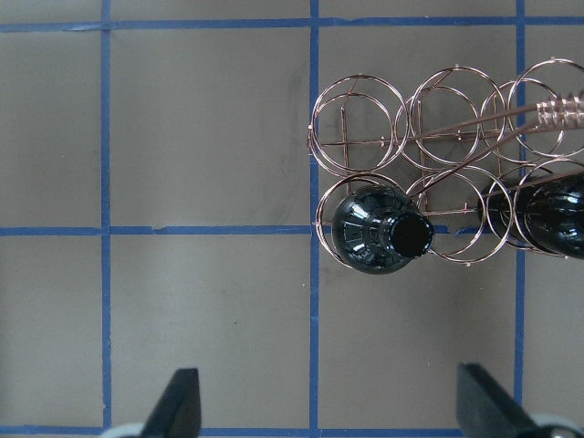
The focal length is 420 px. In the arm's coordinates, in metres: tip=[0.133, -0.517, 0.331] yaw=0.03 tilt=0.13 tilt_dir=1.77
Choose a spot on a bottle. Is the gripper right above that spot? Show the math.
Bottle: at (381, 232)
Spot straight below the gripper: (312, 277)
Error right in the picture ≈ 0.040 m
Error up in the picture ≈ 0.053 m
Picture right, in the arm's axes = (cos(yaw), sin(yaw)) = (cos(0.03), sin(0.03)) = (1.000, 0.030)
Picture up, in the arm's axes = (-sin(yaw), cos(yaw)) = (-0.030, 1.000)
Move = error right × picture right + error up × picture up = 0.040 × (1.000, 0.030) + 0.053 × (-0.030, 1.000) = (0.038, 0.054) m
New position = tip + move = (0.133, -0.517) + (0.038, 0.054) = (0.171, -0.463) m
Distance to move = √(0.038² + 0.054²) = 0.066 m
Lined up (within 0.02 m)? 0.066 ≥ 0.02, so no
